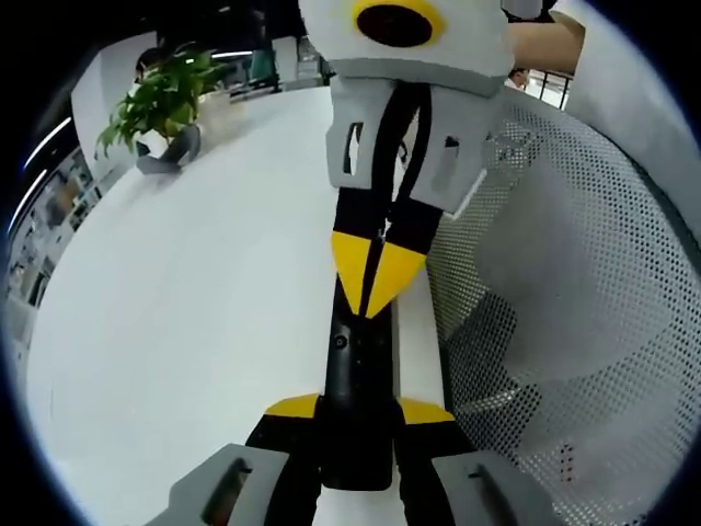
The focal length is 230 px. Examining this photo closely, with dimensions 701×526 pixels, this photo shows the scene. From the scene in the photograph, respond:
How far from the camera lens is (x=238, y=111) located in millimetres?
421

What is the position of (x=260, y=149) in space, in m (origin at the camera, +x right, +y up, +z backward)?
(-0.190, 0.244, -0.350)

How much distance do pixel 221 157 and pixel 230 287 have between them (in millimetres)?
355

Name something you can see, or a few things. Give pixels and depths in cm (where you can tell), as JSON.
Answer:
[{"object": "white desk", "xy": [186, 307], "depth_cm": 16.2}, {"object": "remote", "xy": [356, 378], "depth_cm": 13.2}, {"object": "mesh chair", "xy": [559, 285]}]

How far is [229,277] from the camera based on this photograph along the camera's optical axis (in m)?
0.18

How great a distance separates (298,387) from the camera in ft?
0.43

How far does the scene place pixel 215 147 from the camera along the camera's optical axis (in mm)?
404

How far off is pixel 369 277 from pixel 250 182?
0.25 m

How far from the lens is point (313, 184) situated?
0.855ft

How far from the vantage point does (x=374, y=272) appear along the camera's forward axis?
5.45 inches

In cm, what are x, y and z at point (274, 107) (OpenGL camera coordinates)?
(-32.1, 63.2, -62.7)

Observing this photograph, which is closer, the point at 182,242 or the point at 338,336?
the point at 338,336

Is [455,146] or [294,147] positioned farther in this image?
[294,147]

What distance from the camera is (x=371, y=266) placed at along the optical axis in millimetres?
134

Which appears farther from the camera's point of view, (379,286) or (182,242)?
(182,242)

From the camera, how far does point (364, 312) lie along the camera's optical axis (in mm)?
155

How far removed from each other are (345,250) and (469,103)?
102 mm

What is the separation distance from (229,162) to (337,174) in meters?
0.35
